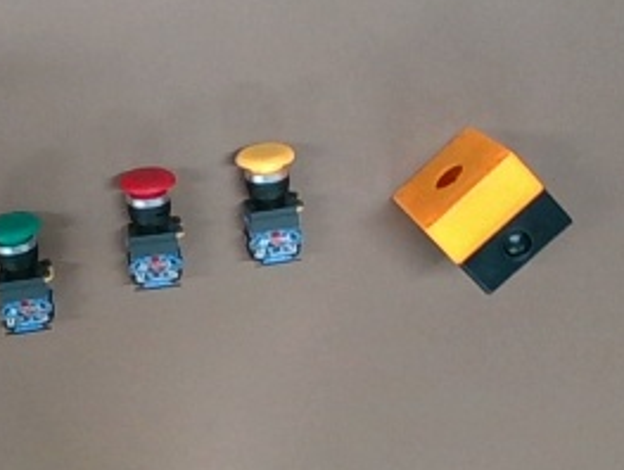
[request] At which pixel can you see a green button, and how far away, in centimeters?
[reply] [20, 267], 59.4 cm
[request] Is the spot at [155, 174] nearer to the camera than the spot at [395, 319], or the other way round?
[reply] I'd say the spot at [155, 174].
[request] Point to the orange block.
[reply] [480, 210]
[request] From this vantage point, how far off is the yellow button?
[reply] The yellow button sits about 61.5 cm away.
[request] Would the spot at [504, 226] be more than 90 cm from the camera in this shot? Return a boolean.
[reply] false
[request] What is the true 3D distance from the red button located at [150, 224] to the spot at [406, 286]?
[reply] Just about 19.6 cm.
